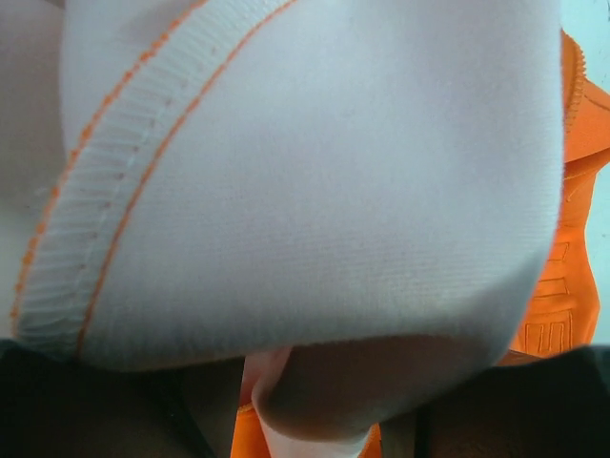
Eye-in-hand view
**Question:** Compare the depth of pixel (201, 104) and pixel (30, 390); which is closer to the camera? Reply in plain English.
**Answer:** Between pixel (30, 390) and pixel (201, 104), the nearer to the camera turns out to be pixel (30, 390).

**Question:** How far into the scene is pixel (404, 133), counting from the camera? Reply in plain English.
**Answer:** As far as I can tell, pixel (404, 133) is 6.6 cm from the camera.

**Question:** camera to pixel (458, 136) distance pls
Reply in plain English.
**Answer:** The estimated depth of pixel (458, 136) from the camera is 6.8 cm.

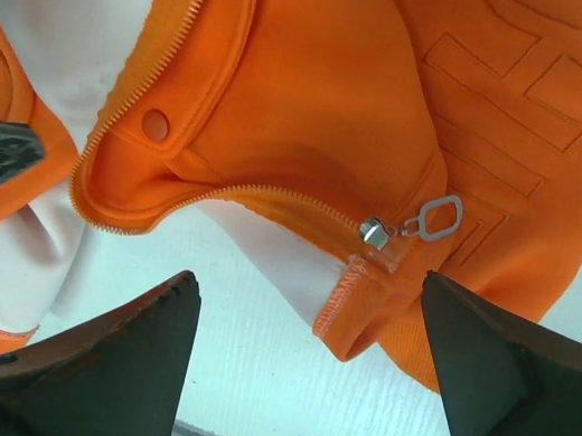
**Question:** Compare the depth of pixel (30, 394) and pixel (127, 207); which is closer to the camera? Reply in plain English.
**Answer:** Between pixel (127, 207) and pixel (30, 394), the nearer to the camera turns out to be pixel (30, 394).

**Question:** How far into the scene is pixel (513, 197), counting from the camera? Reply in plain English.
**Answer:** As far as I can tell, pixel (513, 197) is 18.5 cm from the camera.

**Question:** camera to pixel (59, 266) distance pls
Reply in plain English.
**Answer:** The estimated depth of pixel (59, 266) from the camera is 28.1 cm.

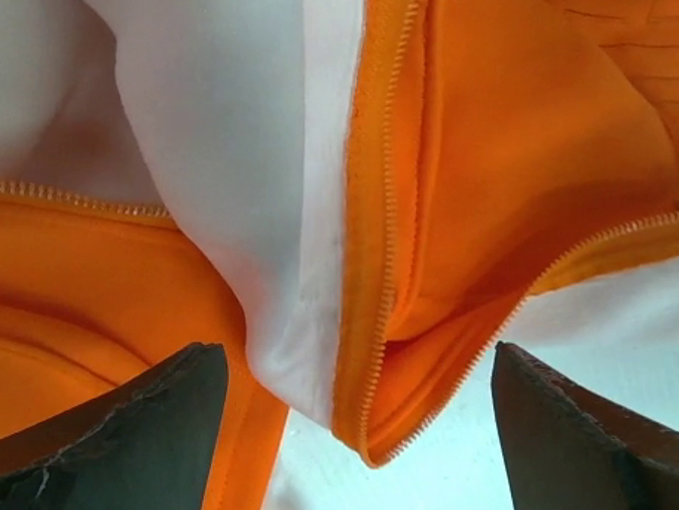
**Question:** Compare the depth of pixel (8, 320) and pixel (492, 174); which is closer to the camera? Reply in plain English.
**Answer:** Between pixel (492, 174) and pixel (8, 320), the nearer to the camera turns out to be pixel (8, 320).

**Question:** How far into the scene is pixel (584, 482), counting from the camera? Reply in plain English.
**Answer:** As far as I can tell, pixel (584, 482) is 8.4 cm from the camera.

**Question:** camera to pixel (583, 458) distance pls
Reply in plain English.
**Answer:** The estimated depth of pixel (583, 458) from the camera is 8.5 cm.

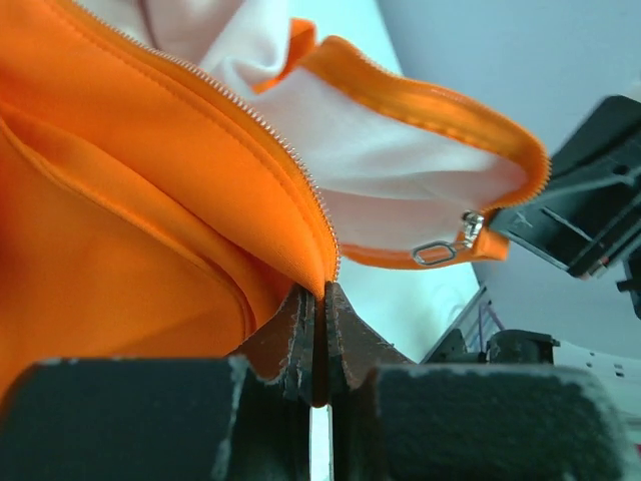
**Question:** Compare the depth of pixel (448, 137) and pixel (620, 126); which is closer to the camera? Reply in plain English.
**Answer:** Between pixel (620, 126) and pixel (448, 137), the nearer to the camera turns out to be pixel (448, 137).

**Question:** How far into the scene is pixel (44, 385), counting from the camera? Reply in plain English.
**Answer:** As far as I can tell, pixel (44, 385) is 3.3 cm from the camera.

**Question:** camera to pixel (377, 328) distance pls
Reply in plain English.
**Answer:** The estimated depth of pixel (377, 328) from the camera is 47.5 cm.

